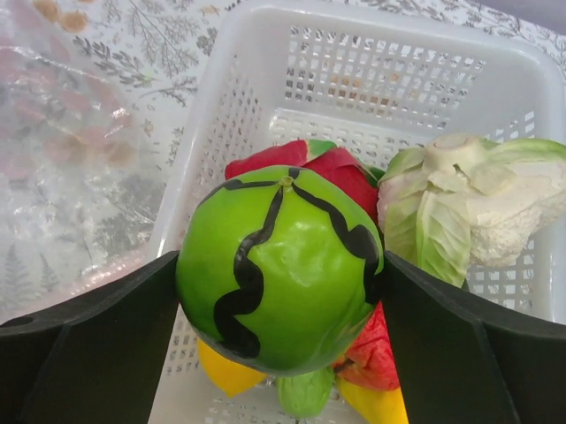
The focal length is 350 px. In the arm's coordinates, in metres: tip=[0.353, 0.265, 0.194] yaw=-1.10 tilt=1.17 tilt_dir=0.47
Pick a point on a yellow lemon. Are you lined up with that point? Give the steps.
Yellow lemon: pixel (233, 377)
Where the gripper would land if lowered straight down: (280, 260)
Gap right in the image ≈ -0.034 m
Gap up in the image ≈ -0.063 m
Image right, in the arm's axes = (cos(yaw), sin(yaw)) = (cos(-1.10), sin(-1.10)) = (0.454, -0.891)
Image up, in the arm's axes = (-sin(yaw), cos(yaw)) = (0.891, 0.454)
Move = gap right × image right + gap up × image up = -0.034 × (0.454, -0.891) + (-0.063) × (0.891, 0.454) = (-0.072, 0.002) m
Target = tip + move = (0.353, 0.265) + (-0.072, 0.002) = (0.281, 0.267) m
Length of the move = √((-0.072)² + 0.002²) = 0.072 m
Lined up (within 0.02 m)? 0.072 ≥ 0.02, so no
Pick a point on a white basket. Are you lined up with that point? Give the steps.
White basket: pixel (374, 81)
Where the gripper would land if lowered straight down: (280, 260)
Gap right in the image ≈ 0.084 m
Gap up in the image ≈ 0.186 m
Image right, in the arm's axes = (cos(yaw), sin(yaw)) = (cos(-1.10), sin(-1.10)) = (0.454, -0.891)
Image up, in the arm's axes = (-sin(yaw), cos(yaw)) = (0.891, 0.454)
Move = gap right × image right + gap up × image up = 0.084 × (0.454, -0.891) + 0.186 × (0.891, 0.454) = (0.204, 0.010) m
Target = tip + move = (0.353, 0.265) + (0.204, 0.010) = (0.557, 0.275) m
Length of the move = √(0.204² + 0.010²) = 0.204 m
Lined up (within 0.02 m)? 0.204 ≥ 0.02, so no
